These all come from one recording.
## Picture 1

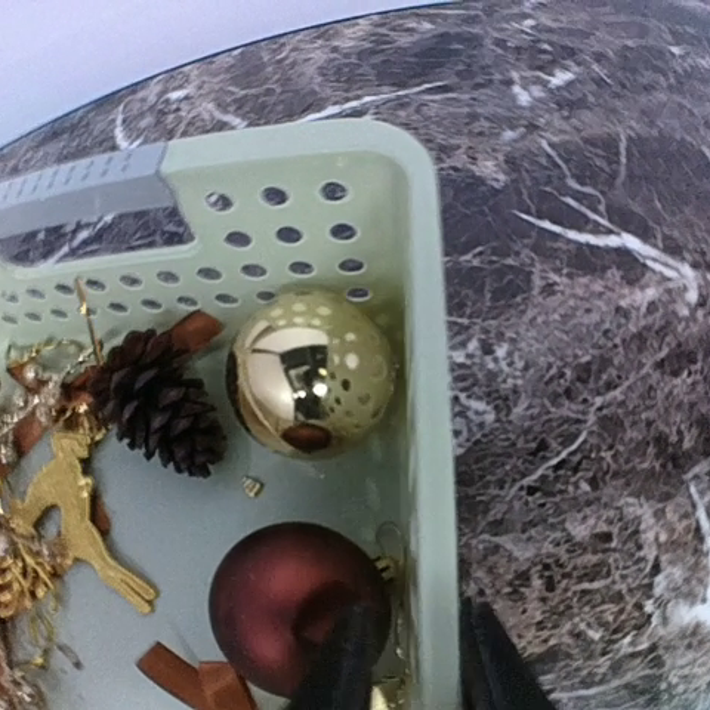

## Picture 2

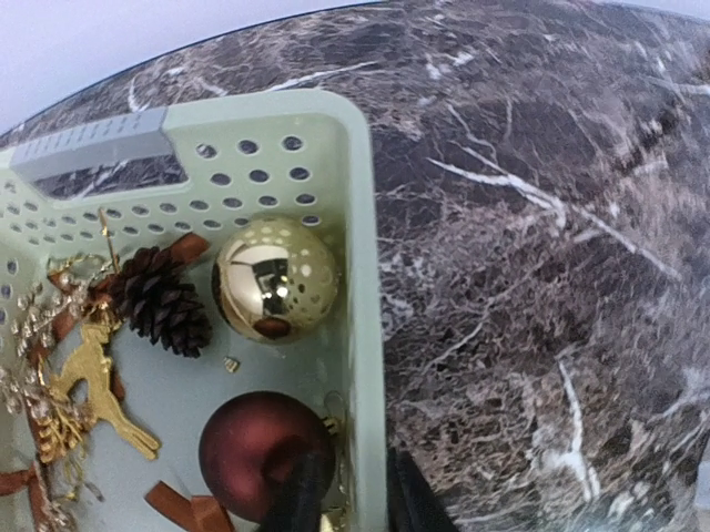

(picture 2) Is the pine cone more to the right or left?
Left.
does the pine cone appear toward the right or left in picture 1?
Left.
